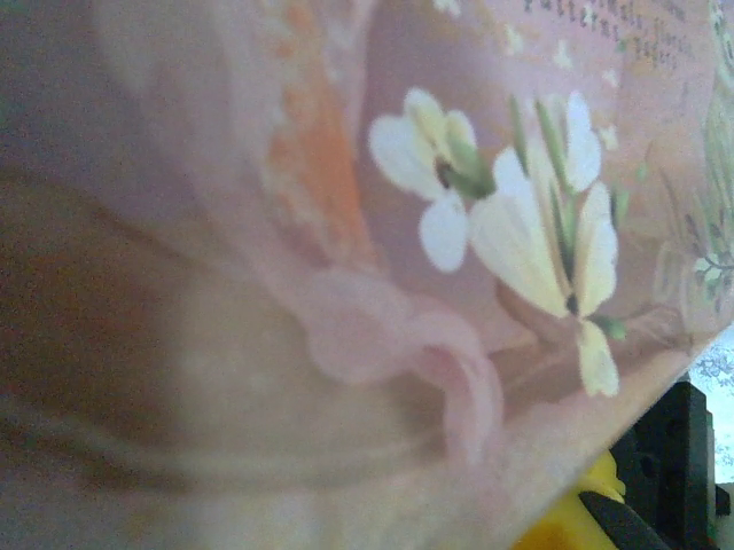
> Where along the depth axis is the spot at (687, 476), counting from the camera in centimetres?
13.0 cm
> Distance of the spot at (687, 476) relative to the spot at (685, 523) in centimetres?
1.3 cm
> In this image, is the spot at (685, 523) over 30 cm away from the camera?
no
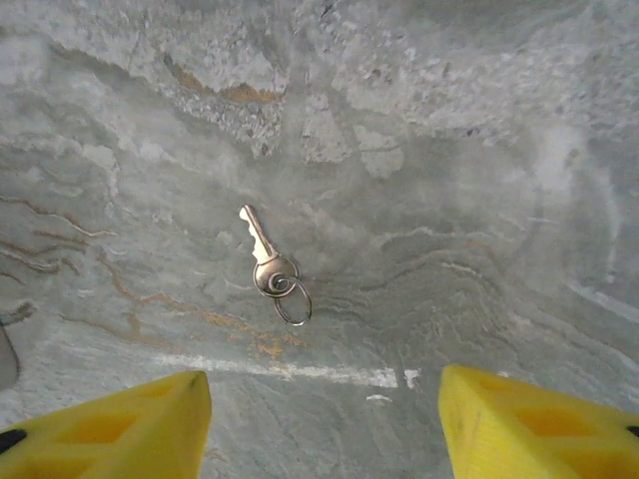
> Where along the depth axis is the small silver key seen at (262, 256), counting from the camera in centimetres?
12.3 cm
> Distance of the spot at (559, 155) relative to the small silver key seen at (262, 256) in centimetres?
8.9 cm
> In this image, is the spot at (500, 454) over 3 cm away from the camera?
yes
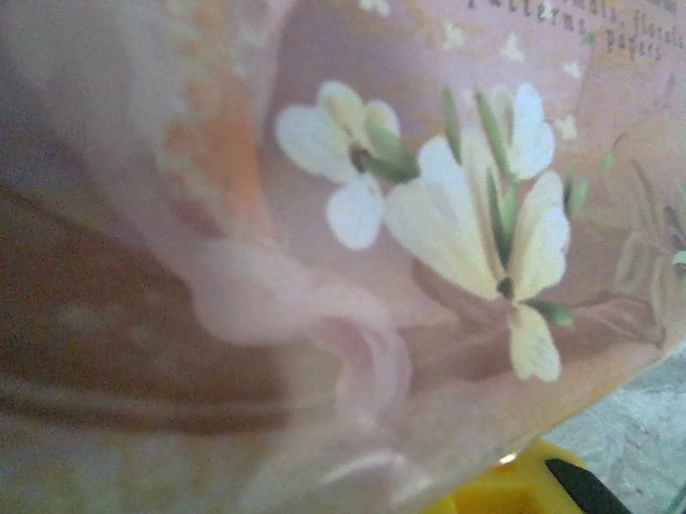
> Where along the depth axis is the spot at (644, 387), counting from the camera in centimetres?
29.9 cm
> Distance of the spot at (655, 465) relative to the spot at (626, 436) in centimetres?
5.9 cm
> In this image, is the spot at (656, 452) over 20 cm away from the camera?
yes
